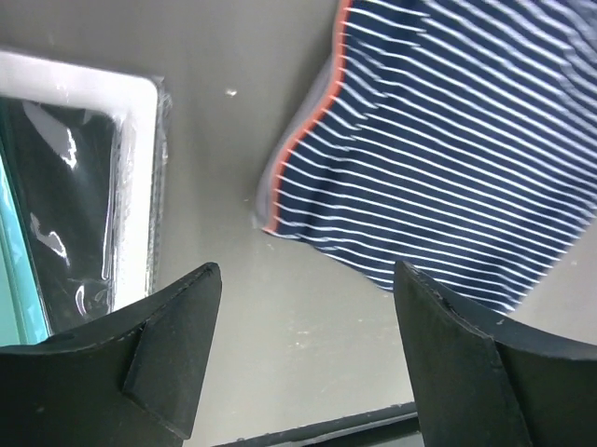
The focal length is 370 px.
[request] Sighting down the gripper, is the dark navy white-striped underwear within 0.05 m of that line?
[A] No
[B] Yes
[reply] A
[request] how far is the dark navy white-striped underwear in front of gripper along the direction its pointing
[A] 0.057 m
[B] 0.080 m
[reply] B
